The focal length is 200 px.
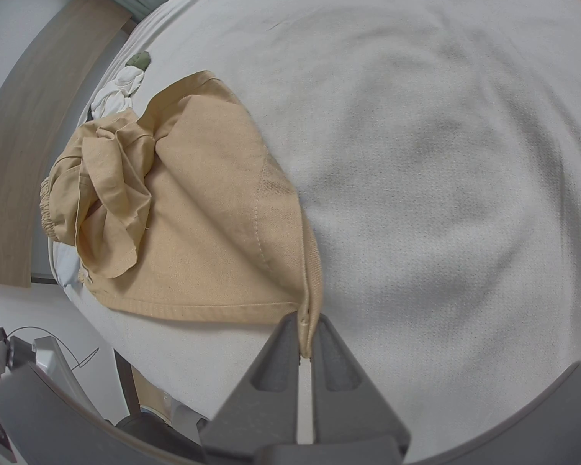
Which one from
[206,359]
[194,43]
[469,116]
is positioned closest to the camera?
[469,116]

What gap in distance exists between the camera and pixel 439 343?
0.094 meters

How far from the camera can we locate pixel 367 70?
0.394ft

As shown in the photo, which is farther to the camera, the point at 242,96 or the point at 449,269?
the point at 242,96

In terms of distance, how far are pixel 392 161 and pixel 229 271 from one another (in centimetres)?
13.3

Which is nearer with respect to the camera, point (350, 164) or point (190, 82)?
point (350, 164)

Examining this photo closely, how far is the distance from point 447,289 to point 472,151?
8.9 centimetres

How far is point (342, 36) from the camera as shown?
0.433 feet

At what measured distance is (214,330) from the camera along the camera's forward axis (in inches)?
5.85

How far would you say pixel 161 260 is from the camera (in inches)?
6.93

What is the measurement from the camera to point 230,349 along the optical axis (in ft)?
0.474

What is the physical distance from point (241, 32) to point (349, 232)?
1.005ft

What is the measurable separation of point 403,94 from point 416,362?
181mm

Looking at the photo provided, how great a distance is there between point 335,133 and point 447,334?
0.152 meters

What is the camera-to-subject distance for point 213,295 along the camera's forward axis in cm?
14.2

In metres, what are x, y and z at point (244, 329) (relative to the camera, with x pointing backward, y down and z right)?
(-0.136, 0.070, -0.034)

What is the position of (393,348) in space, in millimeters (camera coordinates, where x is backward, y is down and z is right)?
(-105, 73, 62)

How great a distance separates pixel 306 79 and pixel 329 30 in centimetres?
7.5

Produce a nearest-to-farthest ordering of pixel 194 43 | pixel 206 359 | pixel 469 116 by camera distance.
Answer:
pixel 469 116 < pixel 206 359 < pixel 194 43

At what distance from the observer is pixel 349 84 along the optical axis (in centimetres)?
12.6

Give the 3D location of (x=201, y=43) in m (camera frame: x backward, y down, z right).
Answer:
(-0.230, -0.312, -0.159)

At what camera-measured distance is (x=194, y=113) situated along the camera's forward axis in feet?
0.500

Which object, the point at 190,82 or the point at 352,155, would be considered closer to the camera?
the point at 352,155
